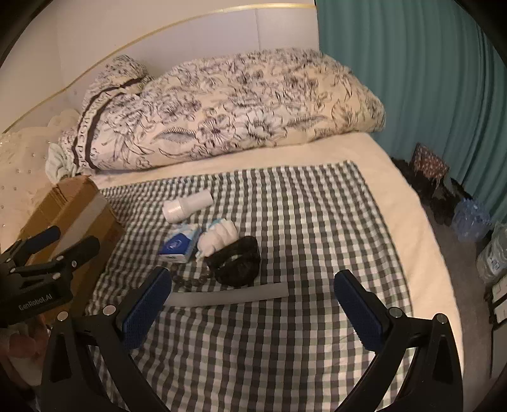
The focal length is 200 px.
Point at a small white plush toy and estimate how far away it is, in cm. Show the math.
Location: (219, 238)
Edges: (197, 248), (234, 226)
Apparent span = sqrt((234 - 197)^2 + (248 - 226)^2) = 43 px
True span ≈ 6.4 cm
Depth = focal length * true span / apparent span = 200 * 6.4 / 43 = 29.8 cm
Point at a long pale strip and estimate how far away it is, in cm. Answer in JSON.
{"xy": [228, 296], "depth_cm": 24.8}
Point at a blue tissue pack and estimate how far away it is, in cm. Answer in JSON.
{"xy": [179, 246], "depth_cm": 28.8}
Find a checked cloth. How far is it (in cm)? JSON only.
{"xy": [317, 203], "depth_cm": 33.4}
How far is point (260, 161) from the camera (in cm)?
46.6
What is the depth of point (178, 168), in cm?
50.5
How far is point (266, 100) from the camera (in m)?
0.465
